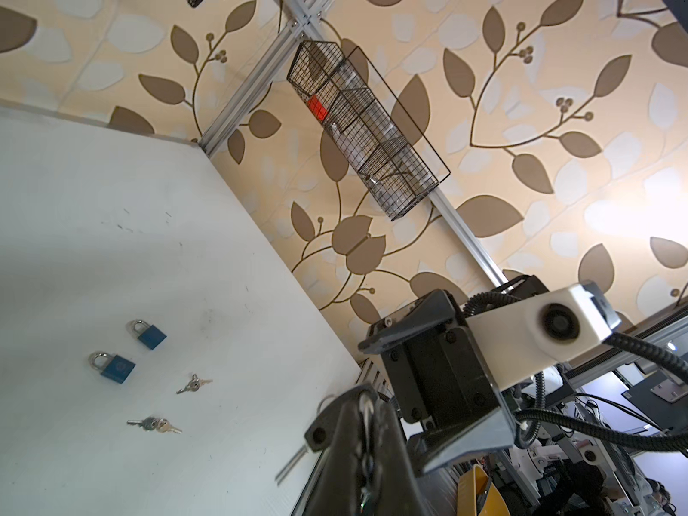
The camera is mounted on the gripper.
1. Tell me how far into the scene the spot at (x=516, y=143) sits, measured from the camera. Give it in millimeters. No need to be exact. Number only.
607
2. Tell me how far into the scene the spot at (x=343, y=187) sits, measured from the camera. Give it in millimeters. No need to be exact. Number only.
765
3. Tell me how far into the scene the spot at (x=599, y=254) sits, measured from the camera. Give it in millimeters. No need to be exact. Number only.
585
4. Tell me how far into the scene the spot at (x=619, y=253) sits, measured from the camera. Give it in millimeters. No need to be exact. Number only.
572
